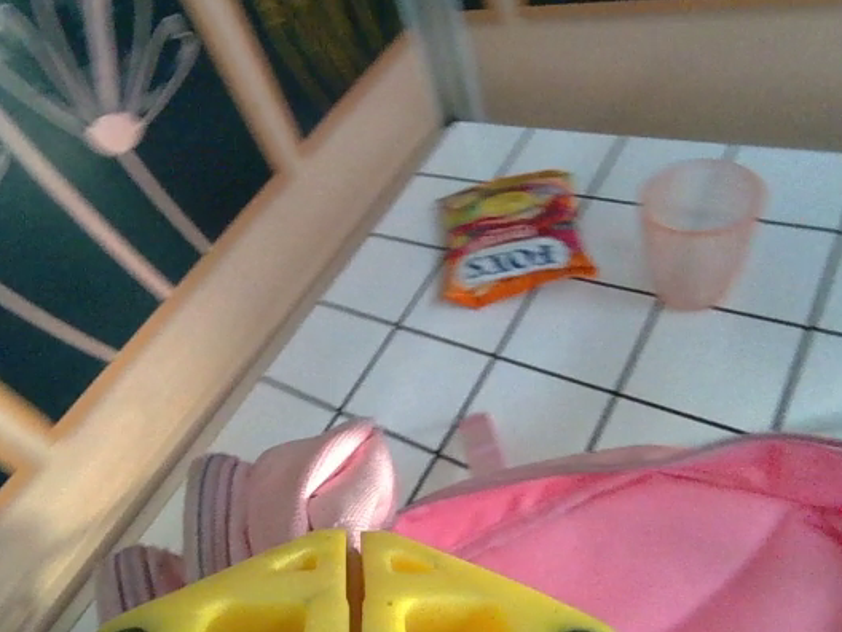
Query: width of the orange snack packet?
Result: roughly 11.6cm
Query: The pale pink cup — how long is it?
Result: roughly 11.1cm
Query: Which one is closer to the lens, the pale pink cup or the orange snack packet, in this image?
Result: the pale pink cup
